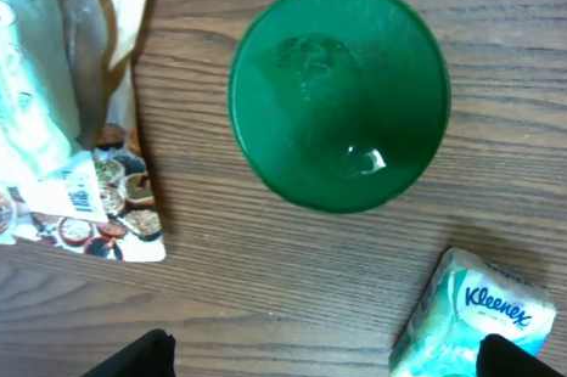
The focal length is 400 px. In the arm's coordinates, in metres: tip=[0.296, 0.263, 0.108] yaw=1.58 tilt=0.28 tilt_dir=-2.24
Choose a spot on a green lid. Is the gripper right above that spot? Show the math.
Green lid: pixel (341, 86)
Going straight down, the gripper lands at: (385, 221)
Gap right in the picture ≈ -0.005 m
Gap up in the picture ≈ 0.063 m
Picture right, in the arm's axes = (cos(yaw), sin(yaw)) = (cos(1.58), sin(1.58)) = (-0.009, 1.000)
Picture up, in the arm's axes = (-sin(yaw), cos(yaw)) = (-1.000, -0.009)
Move = gap right × picture right + gap up × picture up = -0.005 × (-0.009, 1.000) + 0.063 × (-1.000, -0.009) = (-0.063, -0.006) m
Goal = tip + move = (0.296, 0.263) + (-0.063, -0.006) = (0.233, 0.257) m
Length of the move = √((-0.063)² + (-0.006)²) = 0.063 m
Lined up (within 0.02 m)? 0.063 ≥ 0.02, so no
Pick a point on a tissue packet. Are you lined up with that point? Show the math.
Tissue packet: pixel (481, 302)
Going straight down, the gripper lands at: (385, 221)
Gap right in the picture ≈ 0.046 m
Gap up in the picture ≈ -0.024 m
Picture right, in the arm's axes = (cos(yaw), sin(yaw)) = (cos(1.58), sin(1.58)) = (-0.009, 1.000)
Picture up, in the arm's axes = (-sin(yaw), cos(yaw)) = (-1.000, -0.009)
Move = gap right × picture right + gap up × picture up = 0.046 × (-0.009, 1.000) + (-0.024) × (-1.000, -0.009) = (0.024, 0.046) m
Goal = tip + move = (0.296, 0.263) + (0.024, 0.046) = (0.320, 0.309) m
Length of the move = √(0.024² + 0.046²) = 0.052 m
Lined up (within 0.02 m)? 0.052 ≥ 0.02, so no
